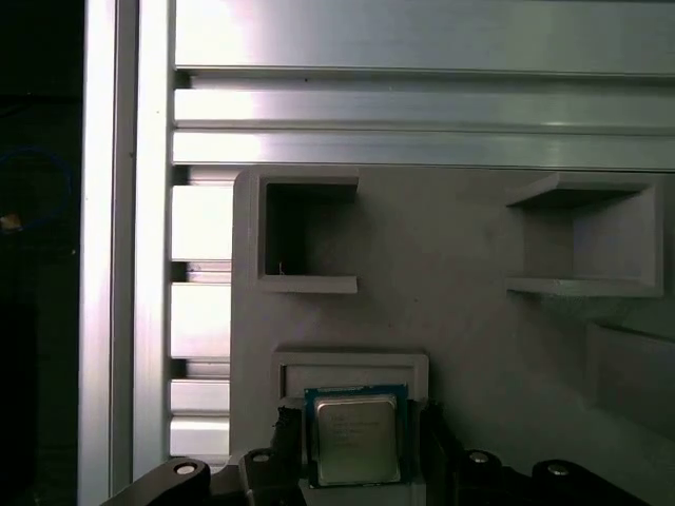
- The grey holder at (464, 307) is how far from the camera (centimeters)? No need to be exact.
- ~16 cm
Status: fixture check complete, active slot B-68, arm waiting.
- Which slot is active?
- Slot B-68
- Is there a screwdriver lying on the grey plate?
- No, there is no screwdriver on the grey plate.
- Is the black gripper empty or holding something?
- Holding something
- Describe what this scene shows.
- A black gripper at the bottom of the view has a square computer chip with a silver metal lid between its fingers. Behind it is a grey plate with raised, walled holders, sitting on a shiny metal surface with long grooves. The far left side of the view is dark.
- How far is the grey holder at (464, 307) to the spot at pixel (344, 444) (centimeters)? No need to be exact.
- ~7 cm
- Which of these is closer to the viewer: the cpu at (357, 436) or the spot at pixel (439, 81)?
- the cpu at (357, 436)
- From where this photo was taken, how far away is the spot at pixel (344, 444) (centimeters)? No need to be exact.
- ~14 cm
